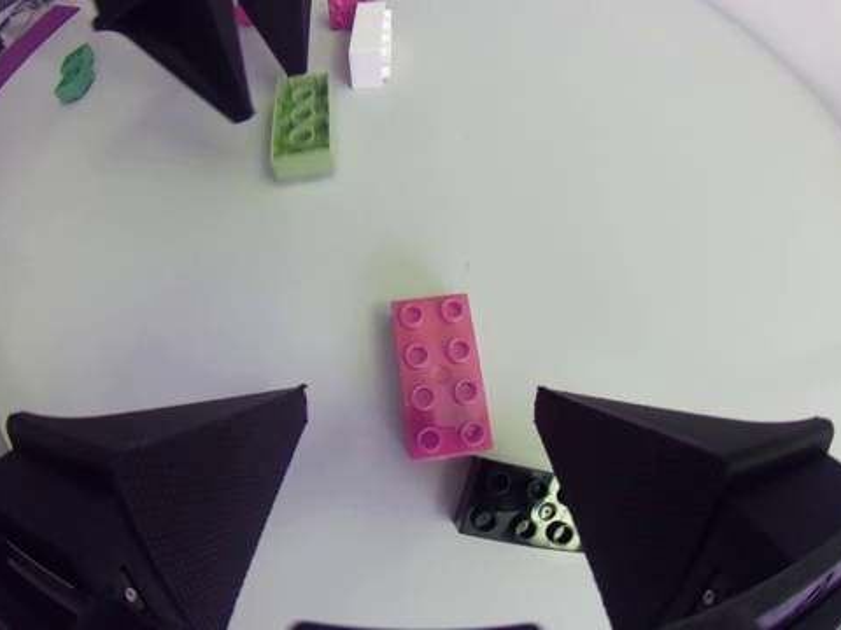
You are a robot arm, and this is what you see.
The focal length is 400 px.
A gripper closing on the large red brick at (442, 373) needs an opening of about 3.1 cm.
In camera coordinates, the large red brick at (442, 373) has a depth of 14.9 cm.
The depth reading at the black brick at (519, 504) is 13.1 cm.
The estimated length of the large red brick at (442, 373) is 6.2 cm.
